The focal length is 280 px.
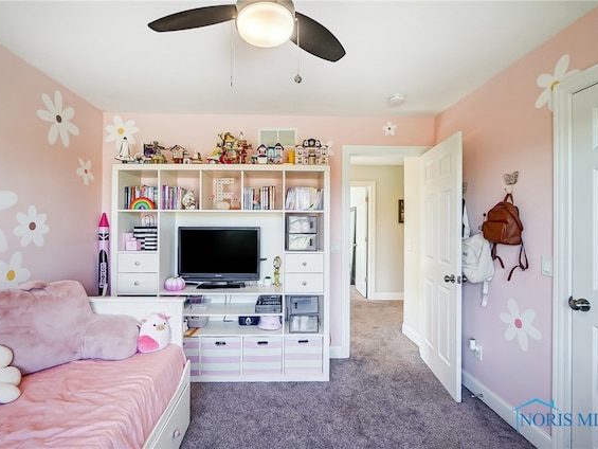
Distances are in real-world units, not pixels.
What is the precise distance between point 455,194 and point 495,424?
5.21 feet

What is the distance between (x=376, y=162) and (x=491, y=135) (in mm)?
2687

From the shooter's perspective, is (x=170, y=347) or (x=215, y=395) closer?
(x=170, y=347)

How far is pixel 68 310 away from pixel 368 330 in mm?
3094

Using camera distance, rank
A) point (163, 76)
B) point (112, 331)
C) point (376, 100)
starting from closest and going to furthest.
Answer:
point (112, 331), point (163, 76), point (376, 100)

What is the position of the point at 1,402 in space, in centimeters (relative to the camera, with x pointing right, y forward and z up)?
(-132, 118, -79)

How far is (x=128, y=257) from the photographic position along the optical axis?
2.33 m

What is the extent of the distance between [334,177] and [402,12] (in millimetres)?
1506

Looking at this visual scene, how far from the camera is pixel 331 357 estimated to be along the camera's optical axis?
9.17 ft

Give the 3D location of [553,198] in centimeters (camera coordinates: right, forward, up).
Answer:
(143, 163, 15)

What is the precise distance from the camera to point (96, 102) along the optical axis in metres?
2.40

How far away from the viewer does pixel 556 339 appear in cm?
161

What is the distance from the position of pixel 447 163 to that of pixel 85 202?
309cm

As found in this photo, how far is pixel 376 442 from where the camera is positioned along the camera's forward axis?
5.73 feet

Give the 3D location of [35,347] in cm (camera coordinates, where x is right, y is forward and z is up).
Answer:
(-139, 140, -65)

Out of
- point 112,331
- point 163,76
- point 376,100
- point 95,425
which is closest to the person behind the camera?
point 95,425

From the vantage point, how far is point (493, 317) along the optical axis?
81.5 inches

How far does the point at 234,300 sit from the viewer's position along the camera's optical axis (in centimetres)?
270

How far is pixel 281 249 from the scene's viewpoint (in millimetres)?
2735

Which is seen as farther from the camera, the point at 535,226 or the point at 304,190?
the point at 304,190

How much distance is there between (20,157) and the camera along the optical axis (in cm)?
175

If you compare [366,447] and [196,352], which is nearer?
[366,447]

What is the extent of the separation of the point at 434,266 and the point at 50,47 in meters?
3.21
